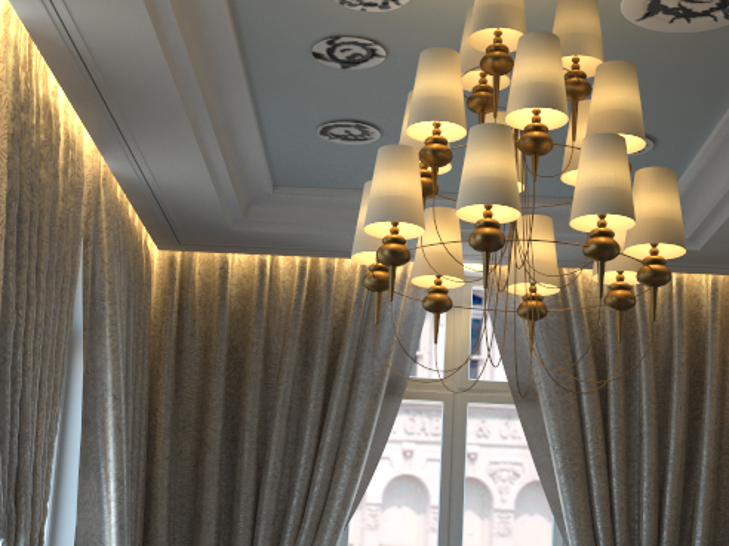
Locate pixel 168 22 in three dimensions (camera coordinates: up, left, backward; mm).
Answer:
(1282, 1011, -6819)

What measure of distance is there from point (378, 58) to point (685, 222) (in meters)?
3.50

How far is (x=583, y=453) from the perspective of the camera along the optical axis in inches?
409

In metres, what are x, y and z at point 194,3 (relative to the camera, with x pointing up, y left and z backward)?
(1.40, 0.88, -6.91)

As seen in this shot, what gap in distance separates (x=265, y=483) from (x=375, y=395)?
112 centimetres

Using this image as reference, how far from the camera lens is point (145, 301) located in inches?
413

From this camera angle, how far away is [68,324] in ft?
26.3

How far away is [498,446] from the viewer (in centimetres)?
1732

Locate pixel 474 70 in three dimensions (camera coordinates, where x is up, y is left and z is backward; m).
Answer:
(0.93, -0.50, -6.13)

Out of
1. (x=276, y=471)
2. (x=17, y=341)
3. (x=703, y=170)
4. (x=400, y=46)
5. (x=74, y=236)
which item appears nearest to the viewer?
(x=17, y=341)

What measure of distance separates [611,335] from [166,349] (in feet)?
11.8

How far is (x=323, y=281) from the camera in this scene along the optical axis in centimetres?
1085

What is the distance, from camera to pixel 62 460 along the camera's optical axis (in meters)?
9.31

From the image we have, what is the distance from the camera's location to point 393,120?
28.1 feet

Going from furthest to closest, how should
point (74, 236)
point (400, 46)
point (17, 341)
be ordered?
point (74, 236), point (400, 46), point (17, 341)

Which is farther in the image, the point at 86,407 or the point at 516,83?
the point at 86,407

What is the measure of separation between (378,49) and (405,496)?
34.7 ft

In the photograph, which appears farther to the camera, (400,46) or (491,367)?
(491,367)

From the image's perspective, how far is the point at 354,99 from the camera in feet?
27.0

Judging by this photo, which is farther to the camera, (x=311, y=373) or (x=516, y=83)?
(x=311, y=373)

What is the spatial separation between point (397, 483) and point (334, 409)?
22.9 feet

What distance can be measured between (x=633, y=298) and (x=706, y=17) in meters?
1.76

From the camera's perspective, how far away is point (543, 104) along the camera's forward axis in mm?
5376
